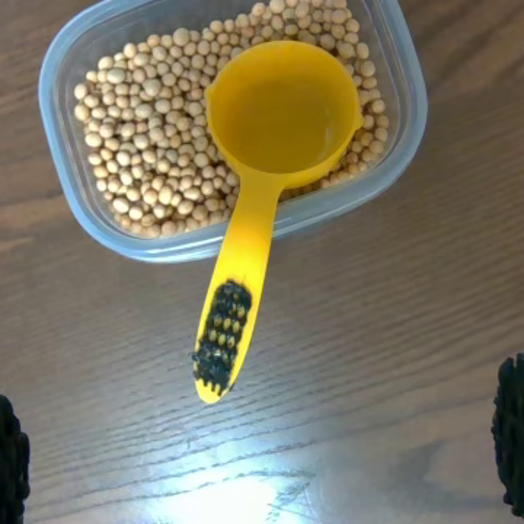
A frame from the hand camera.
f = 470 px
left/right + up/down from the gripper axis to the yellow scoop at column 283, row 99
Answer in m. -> right by 0.02m; up by 0.05m
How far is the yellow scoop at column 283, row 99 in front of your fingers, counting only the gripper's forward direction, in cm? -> 16cm
